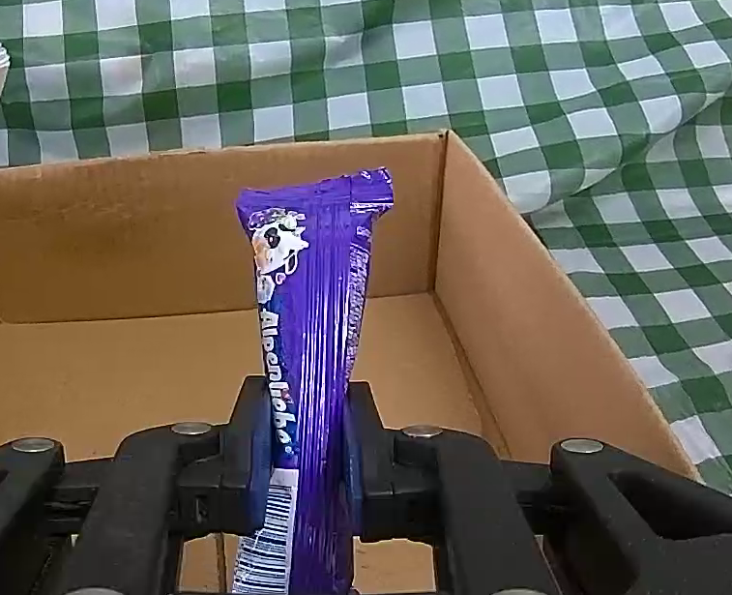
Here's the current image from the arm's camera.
pixel of the open box - (548,315)
purple bar in view - yep
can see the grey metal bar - nope
camera depth of the spot at pixel (91,83) - 21.0 in
